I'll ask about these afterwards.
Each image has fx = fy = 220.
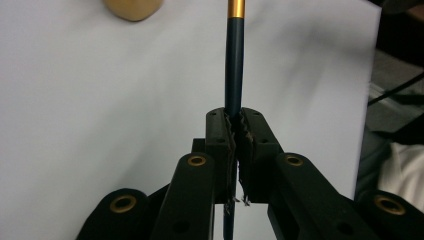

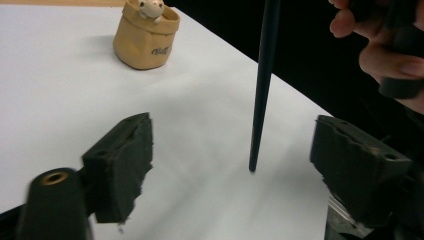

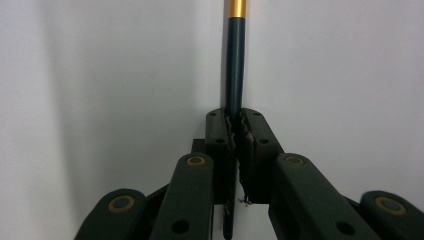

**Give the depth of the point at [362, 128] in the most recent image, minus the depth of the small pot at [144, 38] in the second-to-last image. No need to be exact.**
-0.18 metres.

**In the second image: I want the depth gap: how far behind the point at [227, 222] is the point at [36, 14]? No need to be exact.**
0.11 metres.

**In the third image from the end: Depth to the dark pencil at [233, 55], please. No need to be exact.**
0.09 metres.

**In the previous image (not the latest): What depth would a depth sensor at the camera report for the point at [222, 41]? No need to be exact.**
0.54 metres.

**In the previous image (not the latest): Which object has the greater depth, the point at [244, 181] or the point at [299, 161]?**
The point at [299, 161].

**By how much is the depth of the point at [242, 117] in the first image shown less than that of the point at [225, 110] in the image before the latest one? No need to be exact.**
0.24 metres.

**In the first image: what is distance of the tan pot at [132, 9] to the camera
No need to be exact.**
0.26 metres.

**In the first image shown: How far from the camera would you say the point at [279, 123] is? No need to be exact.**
0.25 metres.

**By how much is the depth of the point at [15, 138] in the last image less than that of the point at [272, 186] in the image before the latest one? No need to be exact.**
0.14 metres.

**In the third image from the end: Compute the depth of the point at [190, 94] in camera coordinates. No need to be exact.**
0.25 metres.

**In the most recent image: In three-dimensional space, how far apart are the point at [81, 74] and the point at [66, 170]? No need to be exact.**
0.05 metres.

